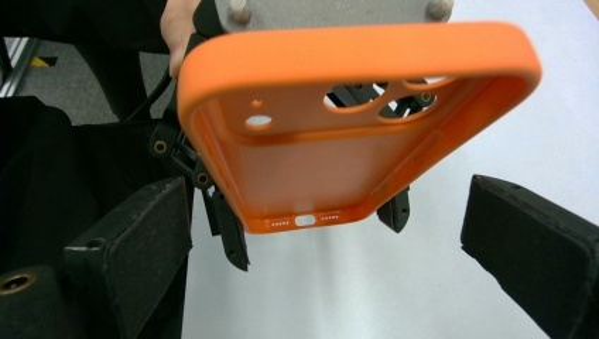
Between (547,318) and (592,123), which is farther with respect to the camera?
(592,123)

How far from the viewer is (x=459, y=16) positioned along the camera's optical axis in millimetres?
391

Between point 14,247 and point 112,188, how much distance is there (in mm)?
86

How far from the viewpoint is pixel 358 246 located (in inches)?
9.88

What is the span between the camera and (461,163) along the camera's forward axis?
0.958ft

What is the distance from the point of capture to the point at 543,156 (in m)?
0.30

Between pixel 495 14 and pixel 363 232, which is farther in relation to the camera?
pixel 495 14

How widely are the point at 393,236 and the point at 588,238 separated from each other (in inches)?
7.95

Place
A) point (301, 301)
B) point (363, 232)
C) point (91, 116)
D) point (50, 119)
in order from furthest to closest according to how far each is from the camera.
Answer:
1. point (91, 116)
2. point (50, 119)
3. point (363, 232)
4. point (301, 301)

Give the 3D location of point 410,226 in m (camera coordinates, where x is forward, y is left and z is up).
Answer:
(0.261, -0.095, -0.049)

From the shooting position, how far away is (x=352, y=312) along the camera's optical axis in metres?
0.23

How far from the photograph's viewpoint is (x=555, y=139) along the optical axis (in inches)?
12.26

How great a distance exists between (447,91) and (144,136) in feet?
1.32

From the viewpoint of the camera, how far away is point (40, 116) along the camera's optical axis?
294 millimetres

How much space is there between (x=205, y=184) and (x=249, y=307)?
0.13 metres

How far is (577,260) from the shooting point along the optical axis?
0.06 metres

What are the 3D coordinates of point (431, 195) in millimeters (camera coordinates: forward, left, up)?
(275, -119, -24)

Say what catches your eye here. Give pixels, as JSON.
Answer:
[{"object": "orange phone case", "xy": [353, 134]}]
